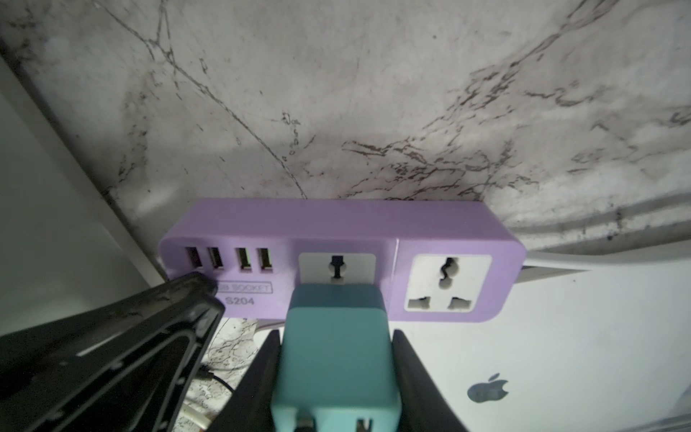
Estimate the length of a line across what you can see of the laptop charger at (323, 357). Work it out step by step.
True size ≈ 3.7 cm
Edges: (280, 357), (392, 357)
Apparent size = 392 - 280 = 112 px
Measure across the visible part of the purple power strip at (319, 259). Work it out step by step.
True size ≈ 15.7 cm
Edges: (160, 257), (523, 263)
Apparent size = √((523 - 160)² + (263 - 257)²) = 363 px
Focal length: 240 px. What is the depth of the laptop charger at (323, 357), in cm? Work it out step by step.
Distance = focal length · true size / apparent size = 240 · 3.7 / 112 = 7.9 cm
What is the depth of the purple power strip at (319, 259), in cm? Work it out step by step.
Distance = focal length · true size / apparent size = 240 · 15.7 / 363 = 10.4 cm
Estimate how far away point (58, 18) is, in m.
0.090
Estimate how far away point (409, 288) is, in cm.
11.1
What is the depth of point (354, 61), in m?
0.098
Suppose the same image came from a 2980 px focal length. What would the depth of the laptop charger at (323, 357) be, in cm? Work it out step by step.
Distance = focal length · true size / apparent size = 2980 · 3.7 / 112 = 98.4 cm
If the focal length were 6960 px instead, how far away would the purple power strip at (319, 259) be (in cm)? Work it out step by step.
Distance = focal length · true size / apparent size = 6960 · 15.7 / 363 = 301.0 cm
